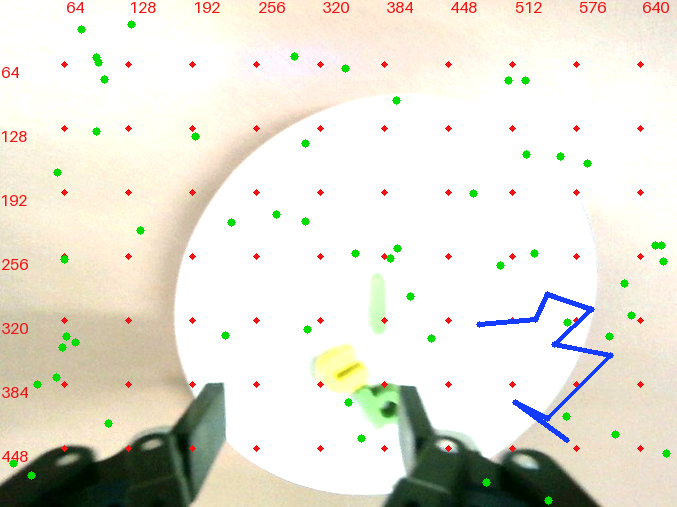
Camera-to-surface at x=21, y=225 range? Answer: roughly 17.6 cm
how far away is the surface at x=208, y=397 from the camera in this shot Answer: roughly 14.2 cm
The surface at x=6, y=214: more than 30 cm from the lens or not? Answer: no
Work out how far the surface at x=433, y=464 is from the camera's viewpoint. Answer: roughly 10.4 cm
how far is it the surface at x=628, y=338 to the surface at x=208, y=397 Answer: roughly 24.6 cm
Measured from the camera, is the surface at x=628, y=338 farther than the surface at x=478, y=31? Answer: yes
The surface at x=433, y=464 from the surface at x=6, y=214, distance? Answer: roughly 19.4 cm
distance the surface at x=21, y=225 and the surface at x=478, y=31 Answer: roughly 22.0 cm
